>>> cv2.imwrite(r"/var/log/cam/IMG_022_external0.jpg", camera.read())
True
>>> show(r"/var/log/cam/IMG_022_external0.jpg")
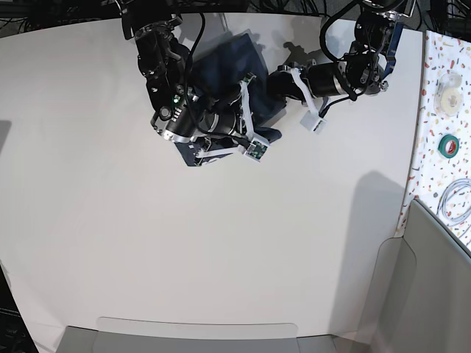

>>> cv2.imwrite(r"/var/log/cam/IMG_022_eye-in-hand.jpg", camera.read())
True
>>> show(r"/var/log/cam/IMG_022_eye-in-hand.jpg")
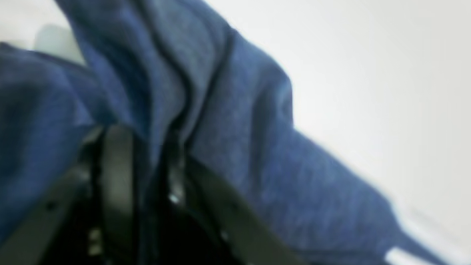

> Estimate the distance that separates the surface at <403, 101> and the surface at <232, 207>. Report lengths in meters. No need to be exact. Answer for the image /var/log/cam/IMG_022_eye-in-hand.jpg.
0.12 meters.
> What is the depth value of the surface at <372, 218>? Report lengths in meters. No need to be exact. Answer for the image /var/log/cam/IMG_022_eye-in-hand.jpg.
0.15 meters.
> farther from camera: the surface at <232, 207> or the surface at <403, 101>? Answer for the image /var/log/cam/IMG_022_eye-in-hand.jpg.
The surface at <403, 101>.
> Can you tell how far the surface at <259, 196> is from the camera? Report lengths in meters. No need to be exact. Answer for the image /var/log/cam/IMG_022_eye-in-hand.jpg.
0.14 meters.
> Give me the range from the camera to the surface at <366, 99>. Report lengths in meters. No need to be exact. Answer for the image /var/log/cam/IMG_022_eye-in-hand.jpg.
0.18 meters.
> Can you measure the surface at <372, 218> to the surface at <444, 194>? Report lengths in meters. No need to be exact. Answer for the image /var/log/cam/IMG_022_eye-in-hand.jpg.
0.05 meters.
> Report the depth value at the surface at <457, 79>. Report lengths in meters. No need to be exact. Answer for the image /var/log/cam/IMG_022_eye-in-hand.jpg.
0.18 meters.
